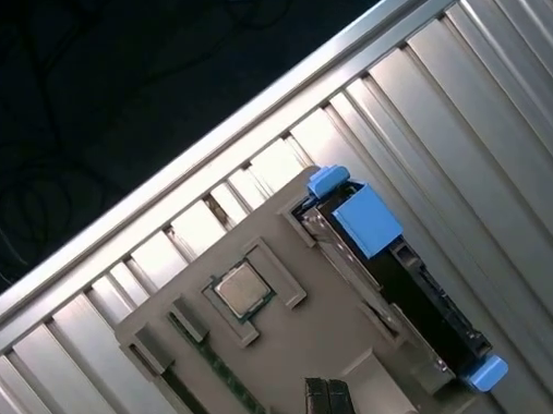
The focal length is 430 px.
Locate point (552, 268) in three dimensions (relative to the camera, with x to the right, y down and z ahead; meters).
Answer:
(0.228, 0.051, 0.340)

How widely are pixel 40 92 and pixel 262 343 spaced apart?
1.158m

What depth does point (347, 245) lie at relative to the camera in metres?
0.187

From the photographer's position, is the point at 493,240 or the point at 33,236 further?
the point at 33,236

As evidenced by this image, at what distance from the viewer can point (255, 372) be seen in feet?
1.090

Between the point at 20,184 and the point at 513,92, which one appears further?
the point at 20,184

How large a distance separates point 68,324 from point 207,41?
3.363 feet

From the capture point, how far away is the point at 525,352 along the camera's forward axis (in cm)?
33.7

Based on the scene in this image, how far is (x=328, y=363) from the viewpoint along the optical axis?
13.04 inches

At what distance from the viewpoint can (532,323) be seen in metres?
0.338

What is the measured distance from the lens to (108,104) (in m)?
1.209

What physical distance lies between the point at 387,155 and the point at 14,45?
4.075 ft

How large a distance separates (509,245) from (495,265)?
0.020 meters

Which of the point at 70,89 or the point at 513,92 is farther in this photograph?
the point at 70,89

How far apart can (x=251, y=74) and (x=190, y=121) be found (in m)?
0.211

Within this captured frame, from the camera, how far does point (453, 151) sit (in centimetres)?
34.7

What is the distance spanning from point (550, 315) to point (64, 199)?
118.6 cm

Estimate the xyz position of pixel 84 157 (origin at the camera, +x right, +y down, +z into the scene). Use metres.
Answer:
(-0.521, -0.134, 1.206)

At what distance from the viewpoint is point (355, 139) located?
1.148 ft

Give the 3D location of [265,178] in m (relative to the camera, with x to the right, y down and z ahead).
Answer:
(-0.008, -0.023, 0.349)

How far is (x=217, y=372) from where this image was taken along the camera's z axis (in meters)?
0.307
